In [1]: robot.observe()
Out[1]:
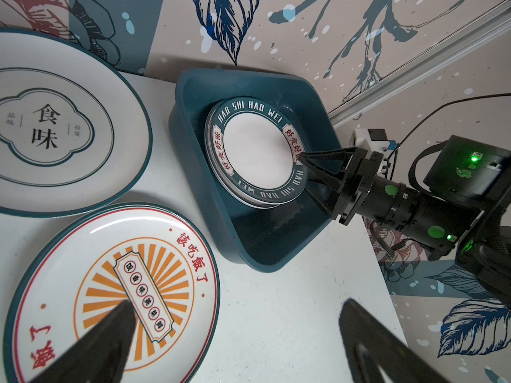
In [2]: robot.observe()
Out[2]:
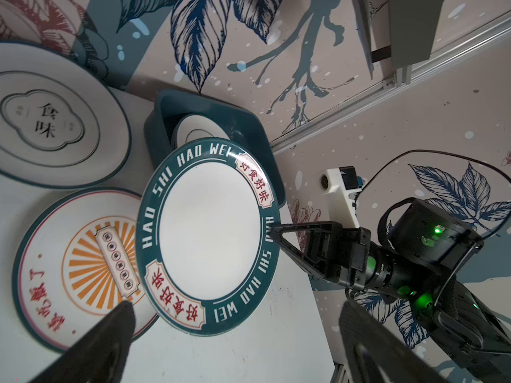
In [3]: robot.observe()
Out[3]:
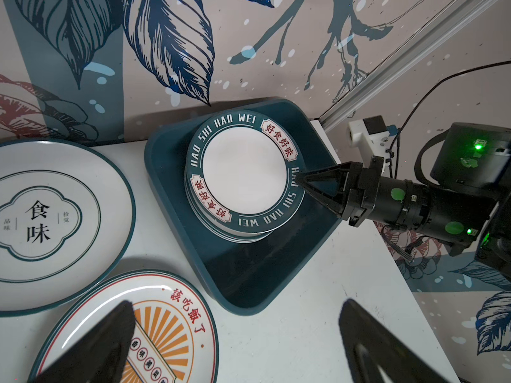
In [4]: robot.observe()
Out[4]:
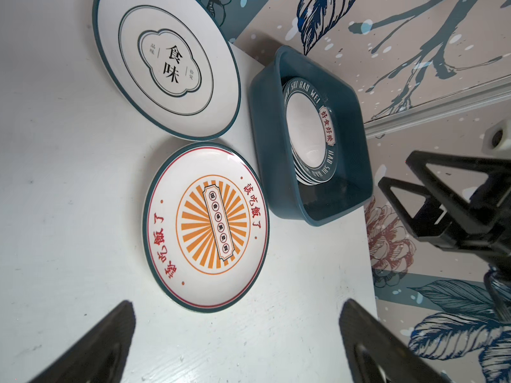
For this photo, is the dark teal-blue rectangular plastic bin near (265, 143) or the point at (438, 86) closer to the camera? dark teal-blue rectangular plastic bin near (265, 143)
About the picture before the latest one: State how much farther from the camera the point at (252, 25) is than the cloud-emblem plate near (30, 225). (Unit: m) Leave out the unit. 0.06
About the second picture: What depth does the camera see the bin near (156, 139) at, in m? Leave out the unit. 0.31
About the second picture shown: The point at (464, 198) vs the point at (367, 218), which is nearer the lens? point at (464, 198)
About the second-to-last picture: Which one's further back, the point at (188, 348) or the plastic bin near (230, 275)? plastic bin near (230, 275)
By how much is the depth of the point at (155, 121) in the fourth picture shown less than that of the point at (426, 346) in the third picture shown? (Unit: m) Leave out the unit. 0.32
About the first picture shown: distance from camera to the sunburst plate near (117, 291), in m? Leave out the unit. 0.20
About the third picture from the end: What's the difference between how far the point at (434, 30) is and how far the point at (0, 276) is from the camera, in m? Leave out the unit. 0.04
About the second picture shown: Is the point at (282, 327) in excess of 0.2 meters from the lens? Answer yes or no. Yes.
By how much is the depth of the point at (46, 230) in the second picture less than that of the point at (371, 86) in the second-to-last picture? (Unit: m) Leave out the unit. 0.36
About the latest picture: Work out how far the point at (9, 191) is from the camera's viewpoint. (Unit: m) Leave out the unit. 0.14
